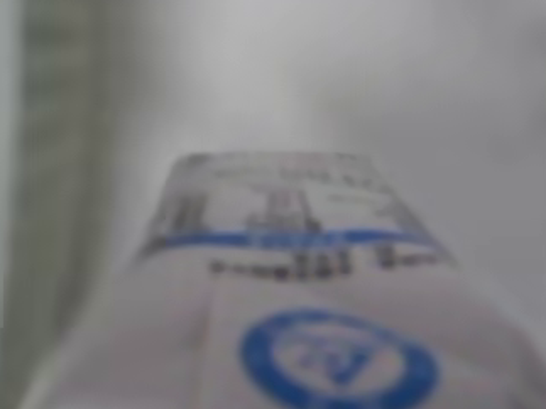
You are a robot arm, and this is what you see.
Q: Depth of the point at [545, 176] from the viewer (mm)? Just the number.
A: 258
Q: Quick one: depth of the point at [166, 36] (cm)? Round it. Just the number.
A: 26
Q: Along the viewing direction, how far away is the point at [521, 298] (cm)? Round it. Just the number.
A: 27
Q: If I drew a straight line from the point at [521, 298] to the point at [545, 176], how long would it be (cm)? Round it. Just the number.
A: 4
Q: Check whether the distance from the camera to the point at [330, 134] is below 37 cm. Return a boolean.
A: True
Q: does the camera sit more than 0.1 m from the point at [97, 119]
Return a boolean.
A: True
